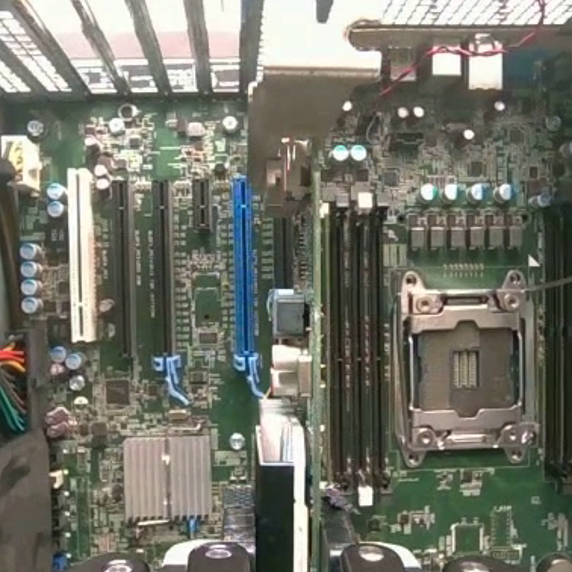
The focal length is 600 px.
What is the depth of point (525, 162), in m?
0.313
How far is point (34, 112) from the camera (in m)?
0.304
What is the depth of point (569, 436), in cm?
31.4
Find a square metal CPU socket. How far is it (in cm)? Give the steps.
Pixel: (463, 371)
Opposite edges: (462, 291), (466, 448)
Size in the image = √((466 − 462)² + (448 − 291)²) = 157 px
True size ≈ 8.3 cm
Distance from the camera = focal length × true size ÷ size in the image = 600 × 8.3 ÷ 157 = 31.7 cm
